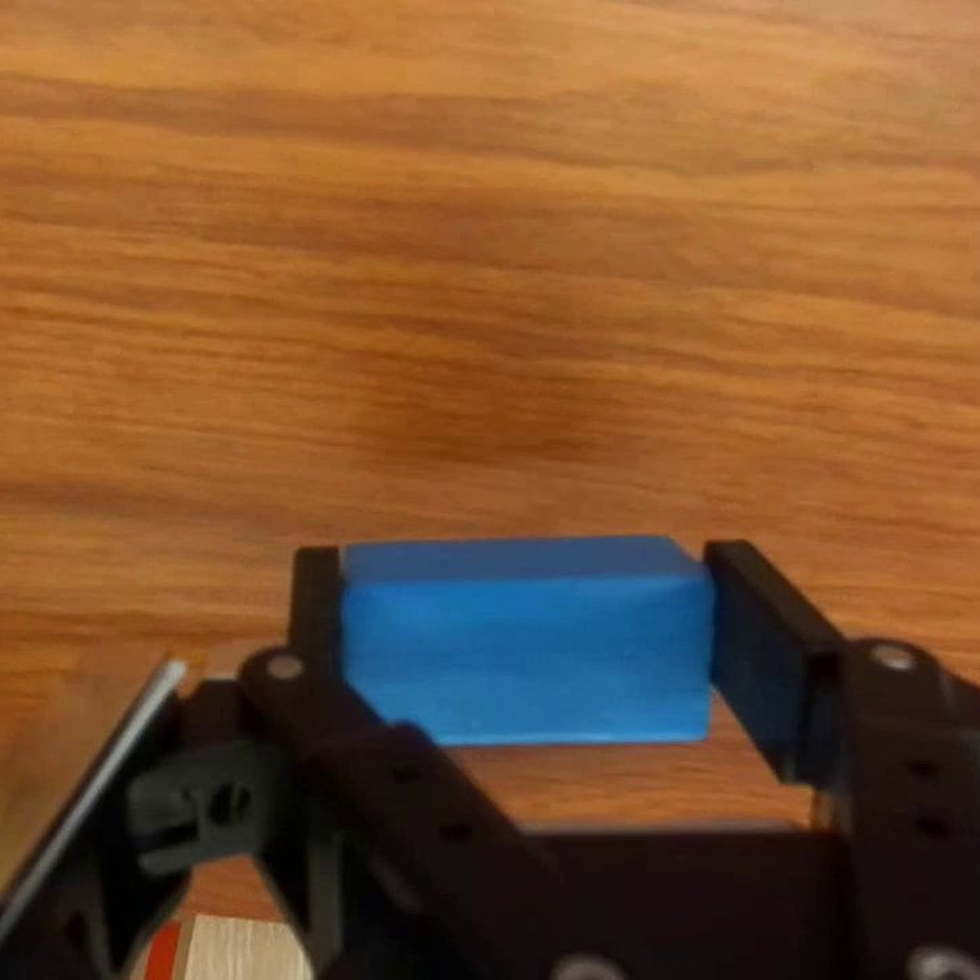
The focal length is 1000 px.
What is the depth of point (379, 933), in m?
0.086
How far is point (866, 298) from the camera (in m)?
0.204
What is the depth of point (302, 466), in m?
0.220
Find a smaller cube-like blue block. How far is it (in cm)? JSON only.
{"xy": [523, 641], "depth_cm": 15.7}
